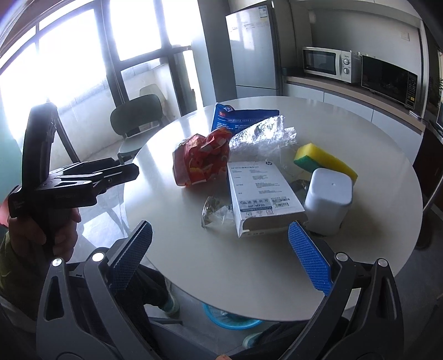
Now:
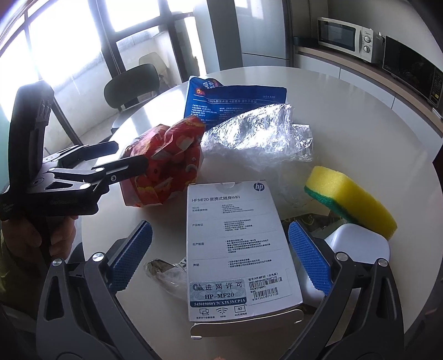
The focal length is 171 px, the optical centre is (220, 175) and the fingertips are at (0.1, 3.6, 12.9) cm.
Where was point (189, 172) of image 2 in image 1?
[223, 161]
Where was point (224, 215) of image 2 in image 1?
[251, 173]
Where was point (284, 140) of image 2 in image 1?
[281, 134]
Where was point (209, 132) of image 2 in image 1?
[234, 137]
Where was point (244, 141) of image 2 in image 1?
[258, 138]
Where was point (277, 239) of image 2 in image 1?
[283, 183]
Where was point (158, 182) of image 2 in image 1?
[203, 167]
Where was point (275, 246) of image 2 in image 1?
[283, 186]
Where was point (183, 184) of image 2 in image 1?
[219, 169]
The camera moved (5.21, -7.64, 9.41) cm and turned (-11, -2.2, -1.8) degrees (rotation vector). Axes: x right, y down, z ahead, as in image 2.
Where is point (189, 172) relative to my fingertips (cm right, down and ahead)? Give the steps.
In image 1: (223, 161)
Lens distortion: small
Without the rotation = (223, 161) rotated by (11, 2.2, 1.8) degrees = (231, 127)
Parallax in y = 127 - 172 = -45 px
Pixels from centre = 127 - 175 = -48 px
Depth = (focal length × move down - pixels from centre × move ahead) / parallax = (171 × (-7.64) - (-48) × 9.41) / (-45) = (-1306.44 - (-451.68)) / (-45) = -854.76 / (-45) = 19.0 cm
Right of the camera = (x - centre x) × depth / focal length = (189 - 220) × 19.0 / 171 = -3.4 cm
Down from the camera = (y - centre y) × depth / focal length = (172 - 175) × 19.0 / 171 = -0.3 cm
From the fingertips = (right, down, depth) - fingertips = (-3.4, -0.3, 19.0) - (0.1, 3.6, 12.9) = (-3.5, -3.9, 6.1) cm
If I closed now, would that point be between the fingertips? no
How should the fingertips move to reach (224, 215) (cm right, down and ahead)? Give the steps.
In image 1: (251, 173)
Lens distortion: small
Without the rotation = (251, 173) rotated by (11, 2.2, 1.8) degrees = (259, 141)
Parallax in y = 141 - 215 = -74 px
Pixels from centre = 141 - 175 = -34 px
Depth = (focal length × move down - pixels from centre × move ahead) / parallax = (171 × (-7.64) - (-34) × 9.41) / (-74) = (-1306.44 - (-319.94)) / (-74) = -986.5 / (-74) = 13.3 cm
Right of the camera = (x - centre x) × depth / focal length = (224 - 220) × 13.3 / 171 = 0.3 cm
Down from the camera = (y - centre y) × depth / focal length = (215 - 175) × 13.3 / 171 = 3.1 cm
From the fingertips = (right, down, depth) - fingertips = (0.3, 3.1, 13.3) - (0.1, 3.6, 12.9) = (0.2, -0.5, 0.4) cm
If I closed now, would that point be between the fingertips? maybe
